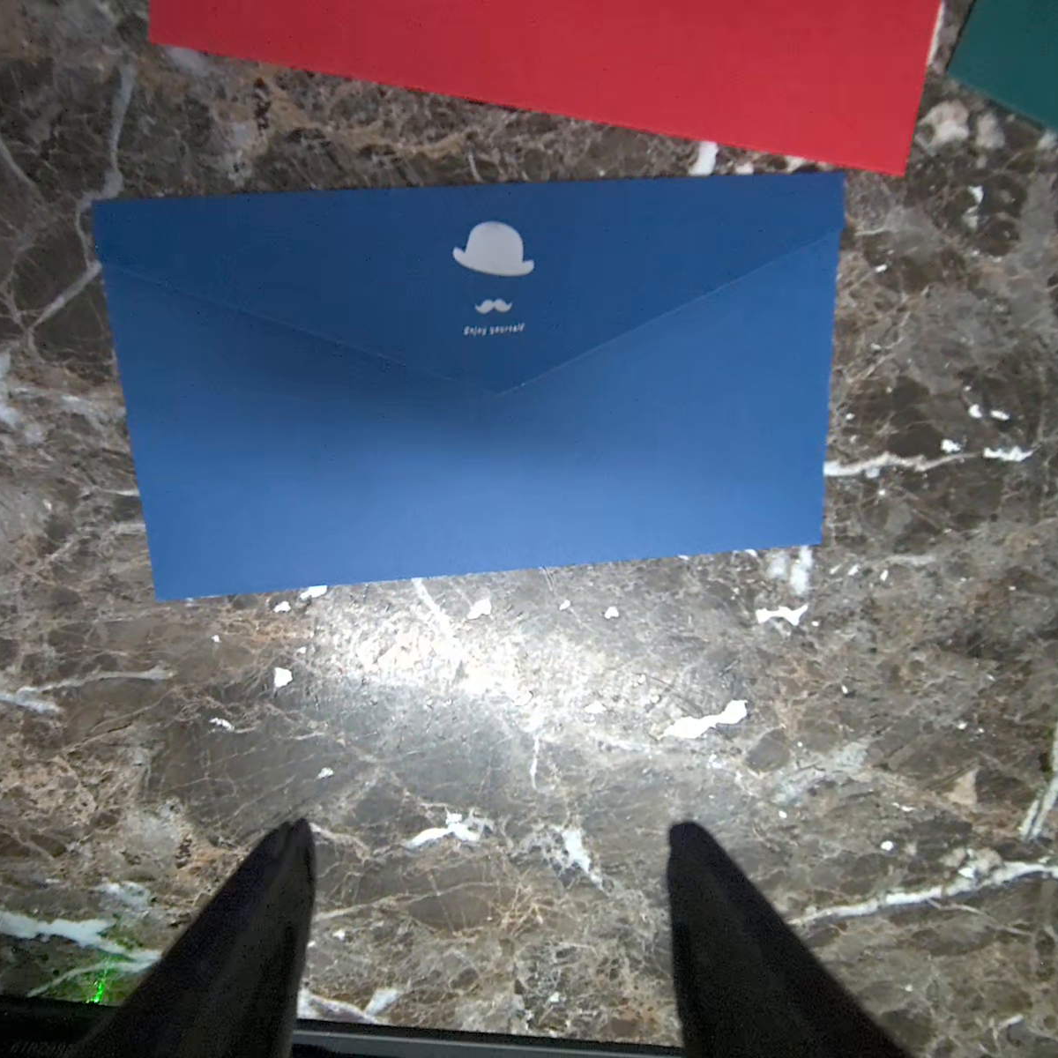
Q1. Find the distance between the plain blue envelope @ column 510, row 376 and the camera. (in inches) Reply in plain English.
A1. The estimated depth of the plain blue envelope @ column 510, row 376 from the camera is 7.0in.

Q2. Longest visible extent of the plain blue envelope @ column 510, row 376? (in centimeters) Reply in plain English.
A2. Based on the photo, the length of the plain blue envelope @ column 510, row 376 is estimated at 21.9cm.

